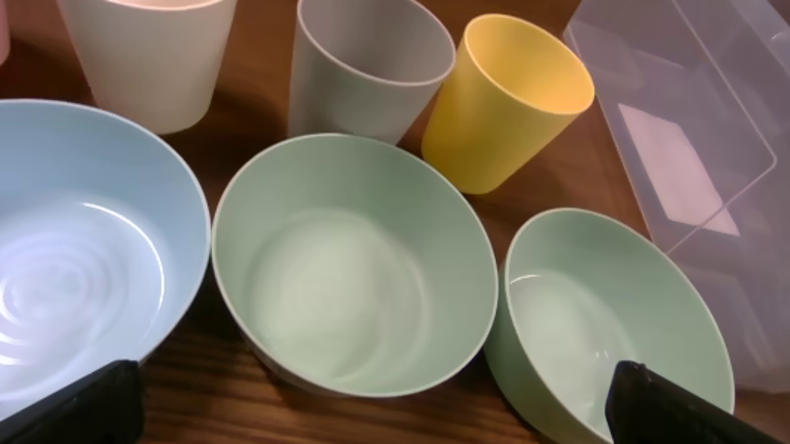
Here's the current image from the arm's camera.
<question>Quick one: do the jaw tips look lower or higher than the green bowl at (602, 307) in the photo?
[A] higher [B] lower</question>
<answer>B</answer>
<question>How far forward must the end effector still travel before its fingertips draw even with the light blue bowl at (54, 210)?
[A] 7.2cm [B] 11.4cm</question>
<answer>B</answer>
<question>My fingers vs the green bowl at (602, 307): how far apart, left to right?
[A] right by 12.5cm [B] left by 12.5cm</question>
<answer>A</answer>
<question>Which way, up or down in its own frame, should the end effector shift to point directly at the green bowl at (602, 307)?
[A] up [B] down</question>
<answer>B</answer>
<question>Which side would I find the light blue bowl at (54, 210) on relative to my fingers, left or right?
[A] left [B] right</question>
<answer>A</answer>
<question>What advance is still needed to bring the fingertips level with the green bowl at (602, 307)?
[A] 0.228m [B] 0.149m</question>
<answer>B</answer>
